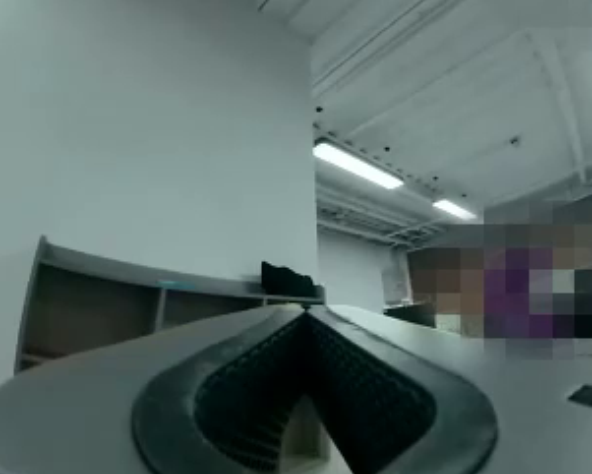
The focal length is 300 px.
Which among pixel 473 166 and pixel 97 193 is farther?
pixel 473 166

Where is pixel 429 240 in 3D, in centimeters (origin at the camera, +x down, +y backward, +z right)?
(16.6, -596.3, 276.5)

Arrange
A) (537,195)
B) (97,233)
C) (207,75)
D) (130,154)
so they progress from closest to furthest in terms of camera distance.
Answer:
1. (97,233)
2. (130,154)
3. (207,75)
4. (537,195)

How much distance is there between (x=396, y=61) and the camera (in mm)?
1912

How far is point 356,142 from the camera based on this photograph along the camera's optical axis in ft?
9.721

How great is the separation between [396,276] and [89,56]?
19.586ft

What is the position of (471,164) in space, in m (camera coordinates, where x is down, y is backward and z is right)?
(-0.845, -3.408, 2.267)

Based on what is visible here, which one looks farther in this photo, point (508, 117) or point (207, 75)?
point (508, 117)

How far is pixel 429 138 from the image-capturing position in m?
2.898

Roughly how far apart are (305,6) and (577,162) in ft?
14.515

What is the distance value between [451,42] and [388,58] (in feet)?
1.630

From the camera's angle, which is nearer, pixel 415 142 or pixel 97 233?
pixel 97 233

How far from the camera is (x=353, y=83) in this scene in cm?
214.5

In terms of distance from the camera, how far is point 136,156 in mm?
909

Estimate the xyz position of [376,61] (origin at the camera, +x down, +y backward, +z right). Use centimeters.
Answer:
(-129.9, -192.3, 62.0)

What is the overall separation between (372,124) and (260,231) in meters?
2.034

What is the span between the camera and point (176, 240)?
95.5 centimetres

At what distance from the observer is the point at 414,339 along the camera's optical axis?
3.56 inches

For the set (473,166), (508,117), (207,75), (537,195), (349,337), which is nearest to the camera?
(349,337)

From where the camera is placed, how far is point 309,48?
68.20 inches

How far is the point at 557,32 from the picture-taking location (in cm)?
137.6

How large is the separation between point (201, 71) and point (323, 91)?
54.03 inches

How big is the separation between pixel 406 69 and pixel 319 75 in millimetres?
702
